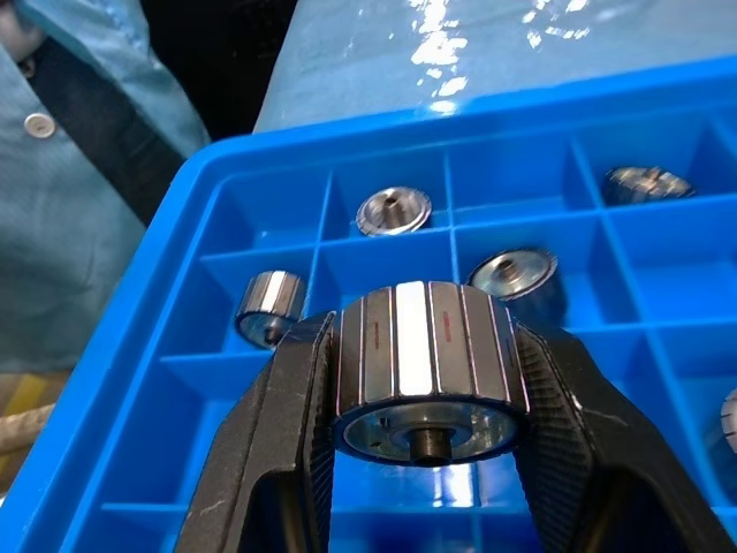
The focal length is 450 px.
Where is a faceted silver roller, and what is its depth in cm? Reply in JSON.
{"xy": [431, 394], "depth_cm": 6.8}
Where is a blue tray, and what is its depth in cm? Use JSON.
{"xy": [510, 169], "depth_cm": 18.5}
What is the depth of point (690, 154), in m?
0.17
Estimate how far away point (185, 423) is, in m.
0.16
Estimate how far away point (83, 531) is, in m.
0.11
